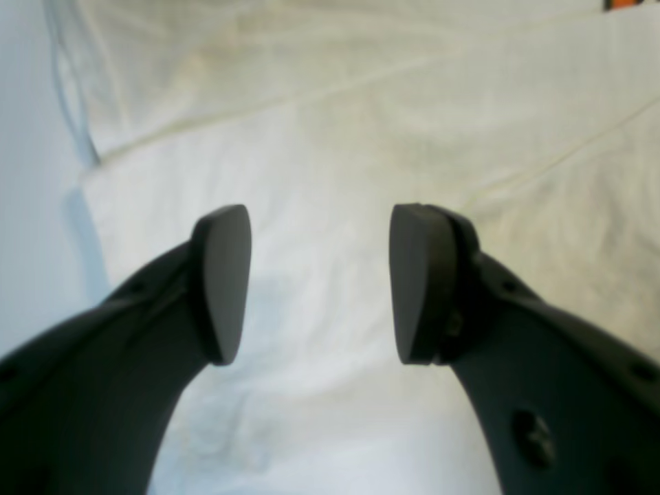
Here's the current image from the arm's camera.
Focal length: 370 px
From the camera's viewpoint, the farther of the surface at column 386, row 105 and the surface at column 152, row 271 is the surface at column 386, row 105.
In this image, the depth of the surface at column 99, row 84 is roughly 18.6 cm.
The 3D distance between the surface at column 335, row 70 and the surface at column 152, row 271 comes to 13.9 cm.
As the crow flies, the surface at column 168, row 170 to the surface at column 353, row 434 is 15.7 cm.
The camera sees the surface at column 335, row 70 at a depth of 18.1 cm.
